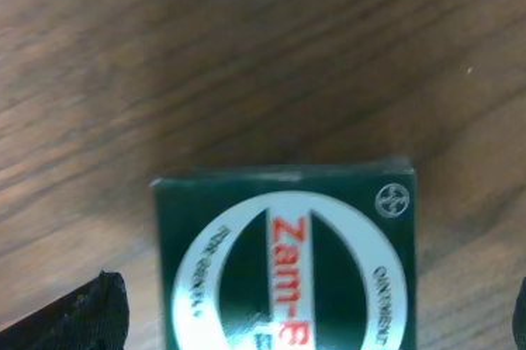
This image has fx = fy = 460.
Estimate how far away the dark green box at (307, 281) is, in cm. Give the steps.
Actual size: about 6.1 cm
Edges: (163, 284), (415, 280)
Apparent size = sqrt((415 - 163)^2 + (284 - 280)^2) = 252 px
Depth = focal length * actual size / apparent size = 460 * 6.1 / 252 = 11.1 cm
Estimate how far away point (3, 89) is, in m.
0.13
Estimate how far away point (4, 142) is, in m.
0.13
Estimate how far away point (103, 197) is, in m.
0.13
